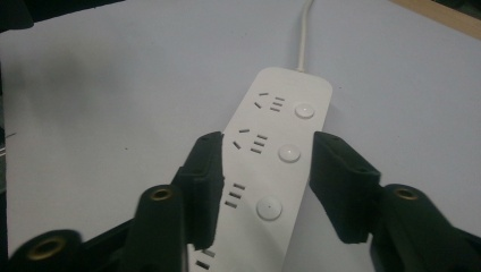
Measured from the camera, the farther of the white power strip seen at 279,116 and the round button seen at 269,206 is the white power strip.
